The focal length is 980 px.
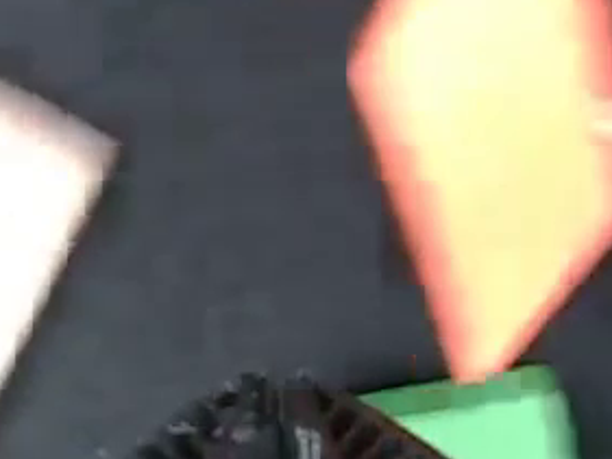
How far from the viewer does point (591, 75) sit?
0.384ft

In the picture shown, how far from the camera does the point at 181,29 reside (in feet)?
0.409

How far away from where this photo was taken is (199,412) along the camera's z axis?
0.120 meters

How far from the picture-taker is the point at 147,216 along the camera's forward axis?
5.46 inches

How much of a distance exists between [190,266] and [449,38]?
0.050m

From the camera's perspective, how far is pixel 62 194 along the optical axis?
137 mm

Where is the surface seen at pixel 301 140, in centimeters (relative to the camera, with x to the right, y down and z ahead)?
(-0.1, -1.2, 13.0)

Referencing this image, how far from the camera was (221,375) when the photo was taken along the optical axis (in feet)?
0.496

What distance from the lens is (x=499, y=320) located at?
0.433 ft

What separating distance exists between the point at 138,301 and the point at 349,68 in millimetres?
48

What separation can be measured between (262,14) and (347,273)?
38mm

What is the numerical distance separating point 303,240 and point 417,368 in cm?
2.7

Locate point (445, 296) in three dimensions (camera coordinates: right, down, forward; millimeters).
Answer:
(20, 10, 137)

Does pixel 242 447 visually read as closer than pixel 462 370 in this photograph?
Yes

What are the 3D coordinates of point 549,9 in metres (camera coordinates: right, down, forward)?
(0.028, -0.026, 0.114)

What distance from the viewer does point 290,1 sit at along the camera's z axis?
12.1 centimetres

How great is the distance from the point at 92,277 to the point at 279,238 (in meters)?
0.029

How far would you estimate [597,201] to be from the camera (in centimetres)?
12.4

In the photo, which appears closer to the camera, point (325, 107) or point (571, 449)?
point (325, 107)
